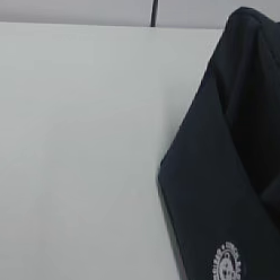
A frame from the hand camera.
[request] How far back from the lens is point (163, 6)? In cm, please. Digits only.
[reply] 66.8
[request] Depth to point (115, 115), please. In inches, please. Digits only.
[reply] 21.1
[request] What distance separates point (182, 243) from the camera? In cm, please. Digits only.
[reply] 42.4
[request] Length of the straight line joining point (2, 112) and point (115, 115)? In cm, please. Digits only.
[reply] 10.9
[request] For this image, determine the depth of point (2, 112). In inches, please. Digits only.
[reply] 20.7
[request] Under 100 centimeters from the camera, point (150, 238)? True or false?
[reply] true
